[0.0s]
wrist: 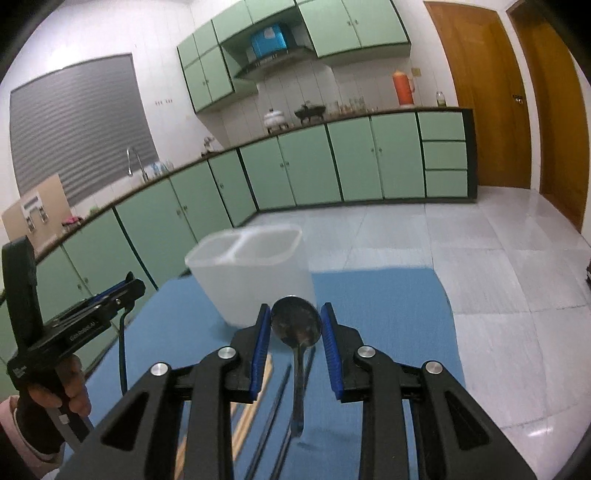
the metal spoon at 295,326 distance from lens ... 0.12 m.
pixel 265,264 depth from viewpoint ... 0.22 m.
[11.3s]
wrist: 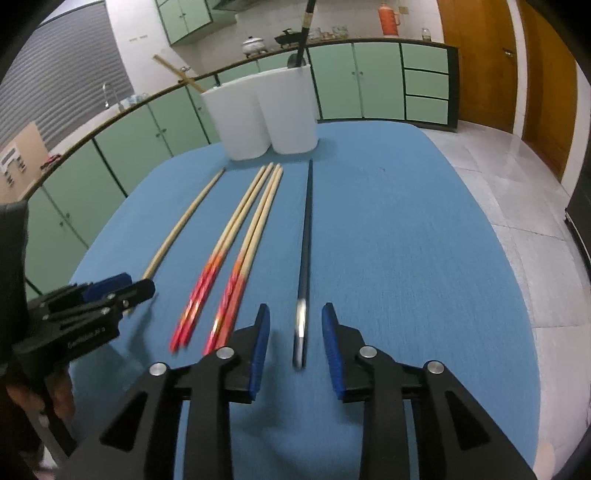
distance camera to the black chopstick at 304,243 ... 0.17 m.
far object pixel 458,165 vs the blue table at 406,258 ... Pixel 458,165.
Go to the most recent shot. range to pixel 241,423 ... 0.10 m.
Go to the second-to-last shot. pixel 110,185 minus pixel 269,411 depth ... 1.20 m.
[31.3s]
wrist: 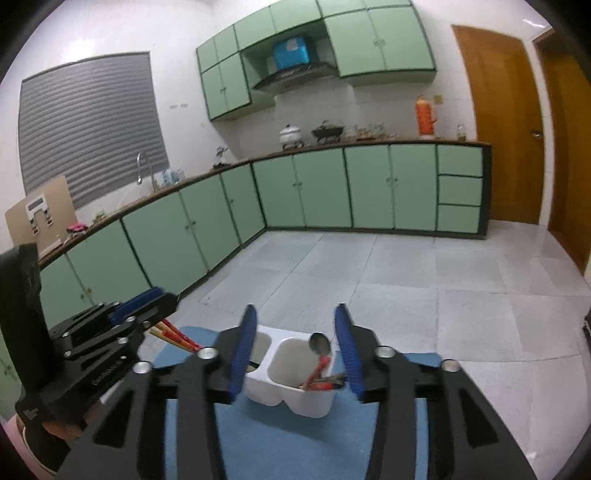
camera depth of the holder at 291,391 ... 0.21 m.
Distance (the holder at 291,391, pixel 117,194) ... 2.01 m.
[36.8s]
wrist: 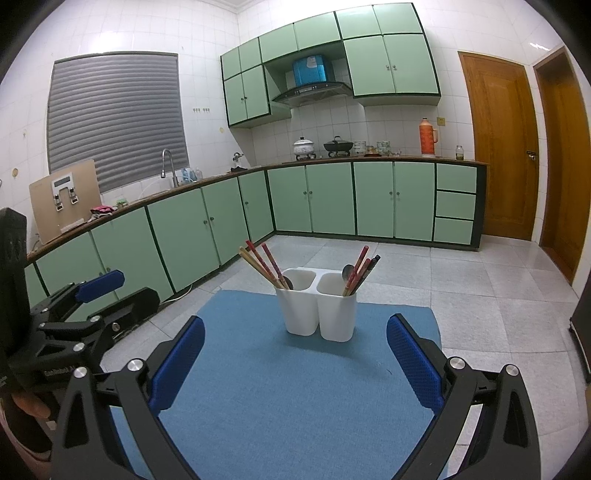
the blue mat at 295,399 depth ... 0.31 m.
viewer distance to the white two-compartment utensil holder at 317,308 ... 0.40 m.
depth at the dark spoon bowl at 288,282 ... 0.44 m.
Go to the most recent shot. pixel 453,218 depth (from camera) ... 1.57 m.
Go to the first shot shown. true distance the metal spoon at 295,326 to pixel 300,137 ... 1.94 m.
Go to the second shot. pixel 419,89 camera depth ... 1.23 m.
